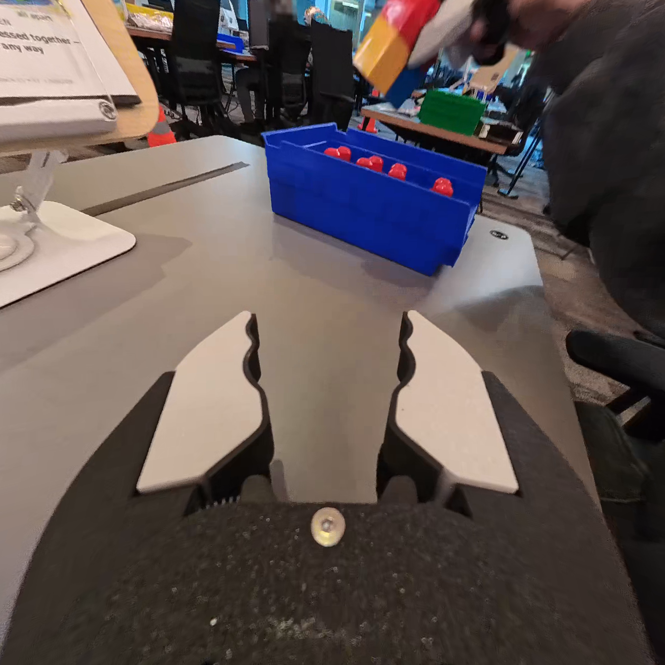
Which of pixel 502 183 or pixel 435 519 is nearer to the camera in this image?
pixel 435 519

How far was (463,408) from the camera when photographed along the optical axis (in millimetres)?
76

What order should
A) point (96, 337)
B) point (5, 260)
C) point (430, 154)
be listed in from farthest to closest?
point (430, 154), point (5, 260), point (96, 337)

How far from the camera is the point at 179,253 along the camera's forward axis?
32.7 centimetres

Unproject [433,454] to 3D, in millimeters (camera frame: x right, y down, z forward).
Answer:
(23, 28, 64)

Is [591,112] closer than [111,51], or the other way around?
[111,51]

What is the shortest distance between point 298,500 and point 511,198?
13.592ft

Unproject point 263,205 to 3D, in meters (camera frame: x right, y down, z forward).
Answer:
(-0.112, -0.206, 0.454)

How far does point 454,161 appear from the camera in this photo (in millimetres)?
444

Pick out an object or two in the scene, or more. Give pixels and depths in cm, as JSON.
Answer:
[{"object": "stand", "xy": [142, 76], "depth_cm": 26.4}, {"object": "grey worktop", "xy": [215, 269], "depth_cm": 31.7}]

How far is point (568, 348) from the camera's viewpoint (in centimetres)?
38.4

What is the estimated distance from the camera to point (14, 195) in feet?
1.167

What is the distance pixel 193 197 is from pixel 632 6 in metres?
0.522

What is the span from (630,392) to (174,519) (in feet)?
2.828

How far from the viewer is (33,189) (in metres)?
0.284

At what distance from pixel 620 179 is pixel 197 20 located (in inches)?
119.47

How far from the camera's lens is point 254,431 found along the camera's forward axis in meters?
0.070

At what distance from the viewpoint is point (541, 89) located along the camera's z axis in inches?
93.69
